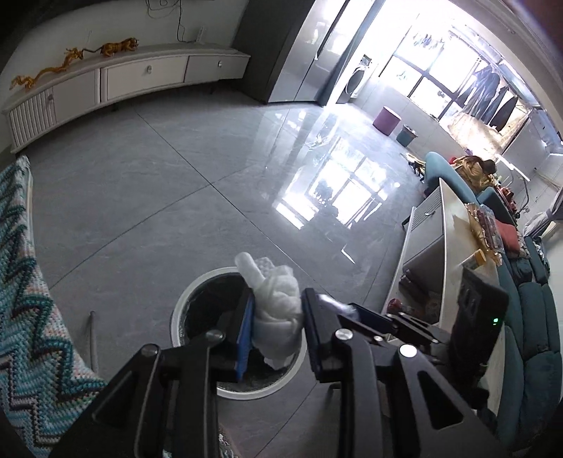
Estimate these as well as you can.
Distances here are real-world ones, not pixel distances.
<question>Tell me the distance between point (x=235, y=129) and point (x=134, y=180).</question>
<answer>2.3 ft.</answer>
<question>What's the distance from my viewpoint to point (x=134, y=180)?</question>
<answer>2.4 ft.</answer>
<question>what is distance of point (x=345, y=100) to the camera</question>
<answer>8.7 ft.</answer>
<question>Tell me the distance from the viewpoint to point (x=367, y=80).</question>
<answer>8.7 ft.</answer>
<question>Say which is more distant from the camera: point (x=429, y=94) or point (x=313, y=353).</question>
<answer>Point (x=429, y=94).</answer>
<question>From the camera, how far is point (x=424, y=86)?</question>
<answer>7.3 ft.</answer>
